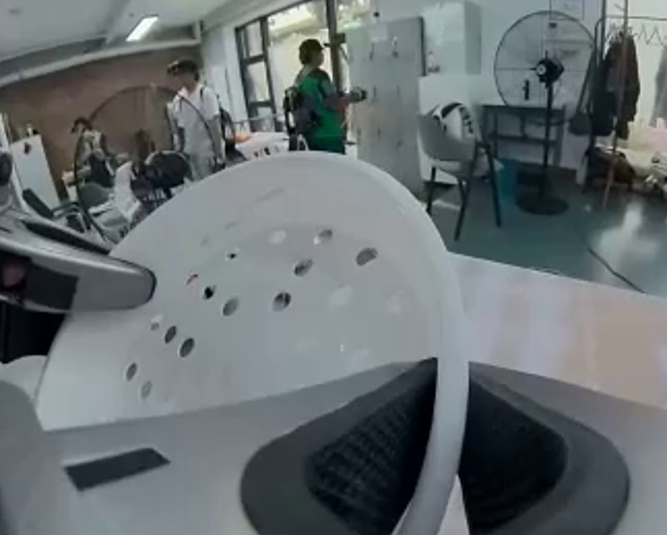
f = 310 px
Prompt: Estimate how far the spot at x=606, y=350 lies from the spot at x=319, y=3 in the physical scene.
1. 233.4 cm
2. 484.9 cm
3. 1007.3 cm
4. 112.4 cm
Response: 2

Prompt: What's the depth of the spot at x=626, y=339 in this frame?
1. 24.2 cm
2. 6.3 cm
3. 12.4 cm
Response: 1

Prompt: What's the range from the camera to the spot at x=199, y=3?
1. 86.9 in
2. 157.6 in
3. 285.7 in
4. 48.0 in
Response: 2

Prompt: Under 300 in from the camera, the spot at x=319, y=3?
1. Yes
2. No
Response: 1

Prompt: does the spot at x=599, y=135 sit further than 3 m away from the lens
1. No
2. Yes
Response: 1

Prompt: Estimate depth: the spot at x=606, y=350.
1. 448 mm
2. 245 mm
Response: 2

